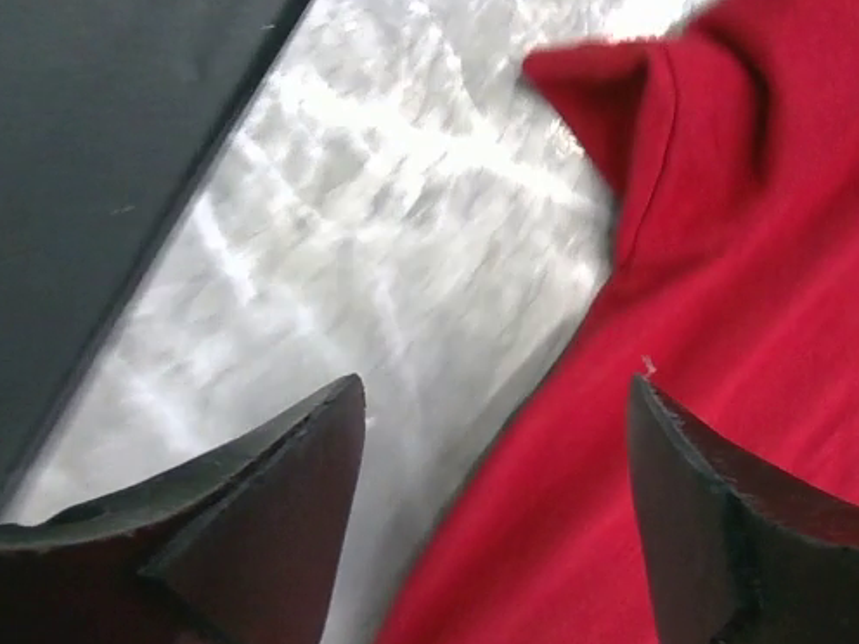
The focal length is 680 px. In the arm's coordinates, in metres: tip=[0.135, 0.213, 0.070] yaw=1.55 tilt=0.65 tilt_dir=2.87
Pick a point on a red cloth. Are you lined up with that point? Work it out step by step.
Red cloth: pixel (826, 161)
Going straight down, the gripper lands at: (463, 319)
Error right in the picture ≈ 0.110 m
Error up in the picture ≈ 0.047 m
Picture right, in the arm's axes = (cos(yaw), sin(yaw)) = (cos(1.55), sin(1.55)) = (0.021, 1.000)
Picture up, in the arm's axes = (-sin(yaw), cos(yaw)) = (-1.000, 0.021)
Move = error right × picture right + error up × picture up = 0.110 × (0.021, 1.000) + 0.047 × (-1.000, 0.021) = (-0.045, 0.111) m
Target = tip + move = (0.135, 0.213) + (-0.045, 0.111) = (0.090, 0.324) m
Distance to move = √((-0.045)² + 0.111²) = 0.120 m
Lined up (within 0.02 m)? 0.120 ≥ 0.02, so no
